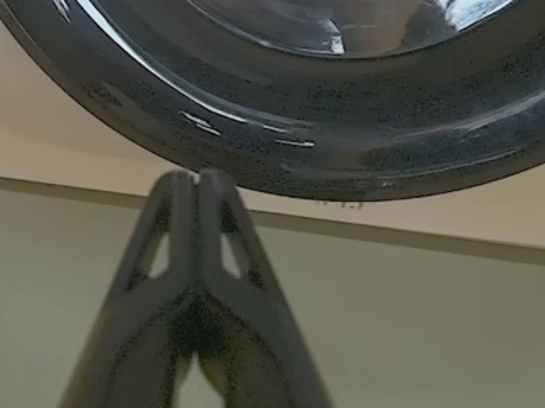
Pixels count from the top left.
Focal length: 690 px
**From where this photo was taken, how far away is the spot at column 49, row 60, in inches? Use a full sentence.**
Relative to the camera, the spot at column 49, row 60 sits at a depth of 17.6 in.

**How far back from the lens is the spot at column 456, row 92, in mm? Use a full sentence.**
The estimated depth of the spot at column 456, row 92 from the camera is 459 mm.

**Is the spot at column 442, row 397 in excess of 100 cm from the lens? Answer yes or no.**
No.

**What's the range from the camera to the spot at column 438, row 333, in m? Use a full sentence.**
The distance between the lens and the spot at column 438, row 333 is 0.623 m.

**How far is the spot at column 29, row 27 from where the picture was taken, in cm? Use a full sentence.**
The camera is separated from the spot at column 29, row 27 by 43.2 cm.

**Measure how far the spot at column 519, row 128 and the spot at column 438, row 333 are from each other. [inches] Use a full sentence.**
The distance of the spot at column 519, row 128 from the spot at column 438, row 333 is about 9.2 in.

